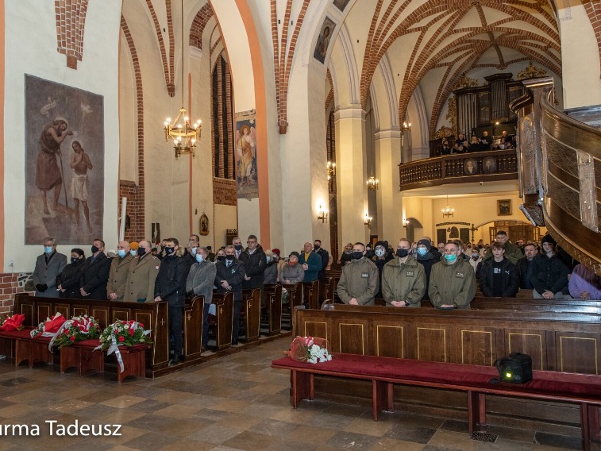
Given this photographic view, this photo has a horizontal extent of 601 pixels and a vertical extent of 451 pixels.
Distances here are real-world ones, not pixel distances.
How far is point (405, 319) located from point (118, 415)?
295 centimetres

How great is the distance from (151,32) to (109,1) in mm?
5617

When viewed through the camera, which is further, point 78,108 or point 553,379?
point 78,108

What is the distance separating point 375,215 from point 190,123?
40.2ft

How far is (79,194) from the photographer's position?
9028 mm

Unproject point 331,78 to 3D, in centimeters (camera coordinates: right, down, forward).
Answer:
(100, -479, 1748)

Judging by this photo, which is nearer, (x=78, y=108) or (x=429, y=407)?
(x=429, y=407)

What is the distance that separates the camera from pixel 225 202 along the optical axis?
760 inches

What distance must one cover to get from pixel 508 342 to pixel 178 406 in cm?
327

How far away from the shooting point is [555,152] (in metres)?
4.86

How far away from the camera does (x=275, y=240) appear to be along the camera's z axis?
43.7 ft

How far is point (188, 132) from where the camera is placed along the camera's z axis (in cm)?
1289

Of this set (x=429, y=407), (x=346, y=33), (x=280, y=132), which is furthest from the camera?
(x=346, y=33)

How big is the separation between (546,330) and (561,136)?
5.57ft

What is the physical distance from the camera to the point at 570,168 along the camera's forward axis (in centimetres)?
454

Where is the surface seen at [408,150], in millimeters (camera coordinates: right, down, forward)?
(5134, -3570, 25655)

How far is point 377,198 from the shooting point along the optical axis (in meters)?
21.6

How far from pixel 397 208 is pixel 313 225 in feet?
28.1

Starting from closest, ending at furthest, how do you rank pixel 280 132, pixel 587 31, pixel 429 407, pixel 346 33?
pixel 429 407 < pixel 587 31 < pixel 280 132 < pixel 346 33

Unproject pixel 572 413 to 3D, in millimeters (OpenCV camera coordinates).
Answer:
(2313, 1596, 4610)

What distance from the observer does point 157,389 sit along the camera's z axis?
609cm

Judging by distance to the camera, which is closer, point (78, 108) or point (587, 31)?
point (78, 108)

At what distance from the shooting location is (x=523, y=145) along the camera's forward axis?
630 cm
